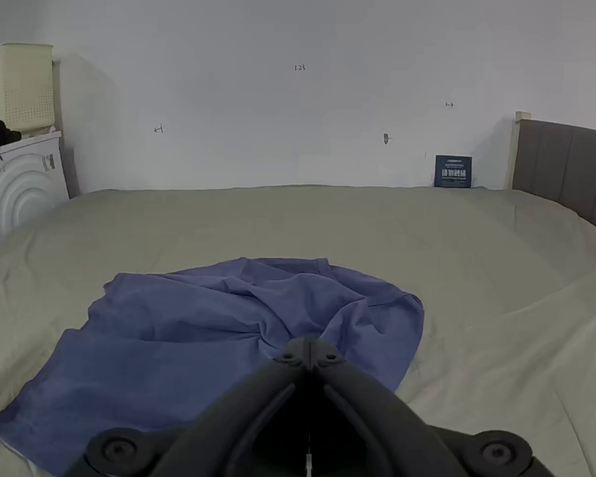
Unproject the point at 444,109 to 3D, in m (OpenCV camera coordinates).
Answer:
(0.588, -0.515, 0.918)

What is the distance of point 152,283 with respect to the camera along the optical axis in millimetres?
384

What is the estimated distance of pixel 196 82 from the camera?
970 millimetres

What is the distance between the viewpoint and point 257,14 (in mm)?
832

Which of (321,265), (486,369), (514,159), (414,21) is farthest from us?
(514,159)

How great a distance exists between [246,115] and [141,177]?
0.60 meters

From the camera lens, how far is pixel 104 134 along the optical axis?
109.6 cm

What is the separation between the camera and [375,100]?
94.2cm

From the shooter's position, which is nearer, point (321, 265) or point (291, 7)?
point (321, 265)

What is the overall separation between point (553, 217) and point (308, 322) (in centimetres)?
78.2

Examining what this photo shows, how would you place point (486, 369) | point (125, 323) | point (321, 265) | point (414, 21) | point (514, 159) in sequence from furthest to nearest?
point (514, 159), point (414, 21), point (321, 265), point (125, 323), point (486, 369)

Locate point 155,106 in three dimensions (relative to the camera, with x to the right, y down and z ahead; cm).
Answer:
(-64.1, -56.9, 102.4)

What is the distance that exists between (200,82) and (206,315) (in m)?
1.02

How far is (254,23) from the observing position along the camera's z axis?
0.85 meters

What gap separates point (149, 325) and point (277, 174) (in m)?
0.87

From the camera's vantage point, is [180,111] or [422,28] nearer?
[422,28]

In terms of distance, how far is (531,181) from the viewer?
77.2 centimetres

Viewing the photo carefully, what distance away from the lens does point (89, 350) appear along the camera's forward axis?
278mm

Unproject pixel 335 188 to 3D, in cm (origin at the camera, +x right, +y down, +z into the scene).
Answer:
(14.0, -18.5, 100.0)

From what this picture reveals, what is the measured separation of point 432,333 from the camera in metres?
0.32

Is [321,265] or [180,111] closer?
[321,265]

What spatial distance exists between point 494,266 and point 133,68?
4.884ft

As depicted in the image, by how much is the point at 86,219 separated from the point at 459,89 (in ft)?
4.87
